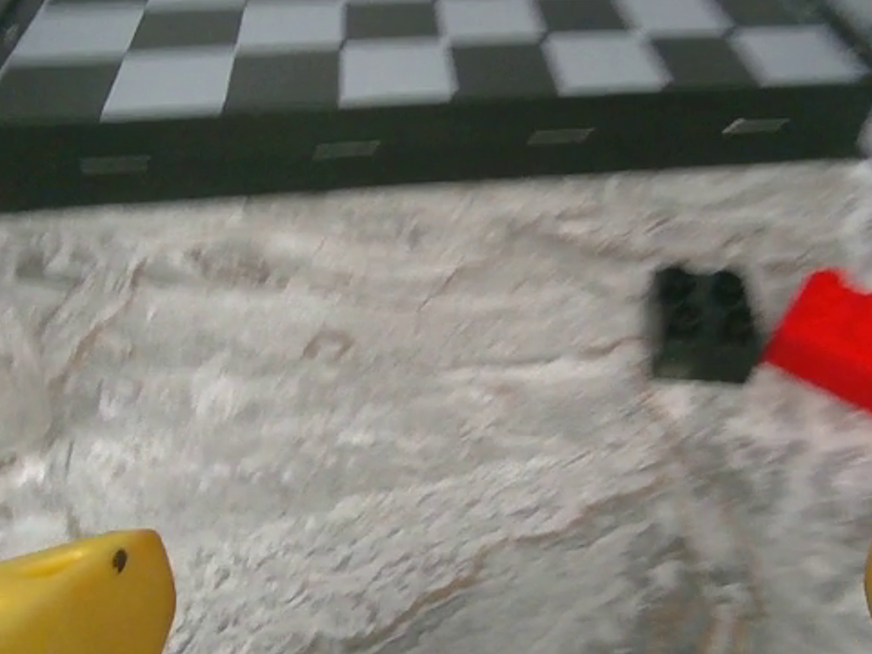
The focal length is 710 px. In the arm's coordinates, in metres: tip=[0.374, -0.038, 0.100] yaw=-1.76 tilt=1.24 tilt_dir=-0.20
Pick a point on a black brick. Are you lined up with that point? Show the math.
Black brick: pixel (705, 322)
Going straight down, the gripper lands: below the image
Offset right in the image ≈ 0.060 m
Offset up in the image ≈ 0.105 m
Image right, in the arm's axes = (cos(yaw), sin(yaw)) = (cos(-1.76), sin(-1.76)) = (-0.188, -0.982)
Image up, in the arm's axes = (-sin(yaw), cos(yaw)) = (0.982, -0.188)
Move = offset right · image right + offset up · image up = 0.060 · (-0.188, -0.982) + 0.105 · (0.982, -0.188) = (0.092, -0.079) m
Goal = tip + move = (0.374, -0.038) + (0.092, -0.079) = (0.466, -0.117) m
Distance to move = √(0.092² + (-0.079)²) = 0.121 m
Lined up (within 0.02 m)? 0.121 ≥ 0.02, so no
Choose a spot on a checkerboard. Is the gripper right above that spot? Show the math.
Checkerboard: pixel (420, 37)
Going straight down, the gripper lands: below the image
Offset right in the image ≈ -0.035 m
Offset up in the image ≈ 0.229 m
Image right, in the arm's axes = (cos(yaw), sin(yaw)) = (cos(-1.76), sin(-1.76)) = (-0.188, -0.982)
Image up, in the arm's axes = (-sin(yaw), cos(yaw)) = (0.982, -0.188)
Move = offset right · image right + offset up · image up = -0.035 · (-0.188, -0.982) + 0.229 · (0.982, -0.188) = (0.231, -0.009) m
Goal = tip + move = (0.374, -0.038) + (0.231, -0.009) = (0.605, -0.047) m
Distance to move = √(0.231² + (-0.009)²) = 0.231 m
Lined up (within 0.02 m)? 0.231 ≥ 0.02, so no
